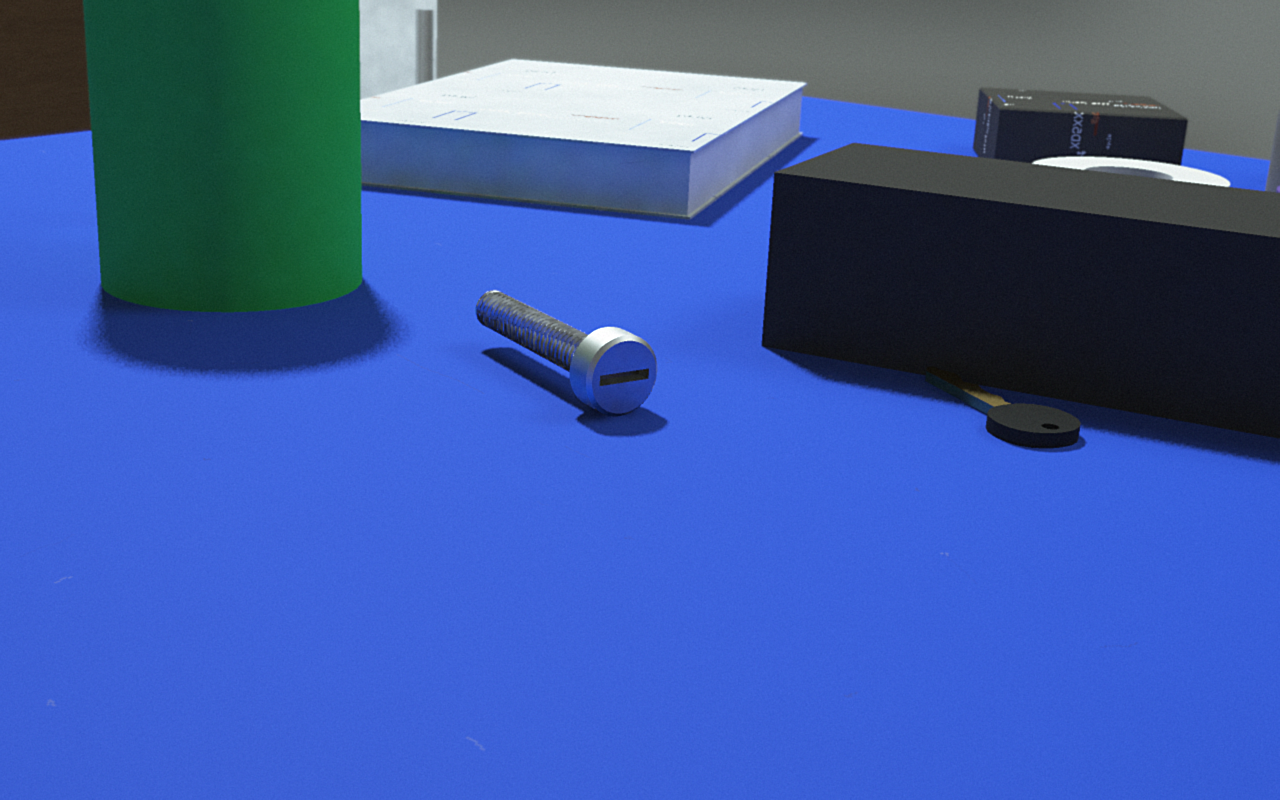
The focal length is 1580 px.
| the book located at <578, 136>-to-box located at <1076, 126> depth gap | 9.6 centimetres |
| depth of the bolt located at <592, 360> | 34.8 centimetres |
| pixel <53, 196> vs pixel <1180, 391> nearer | Pixel <1180, 391> |
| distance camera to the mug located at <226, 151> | 41.0 centimetres |
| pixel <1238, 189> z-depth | 40.9 centimetres |
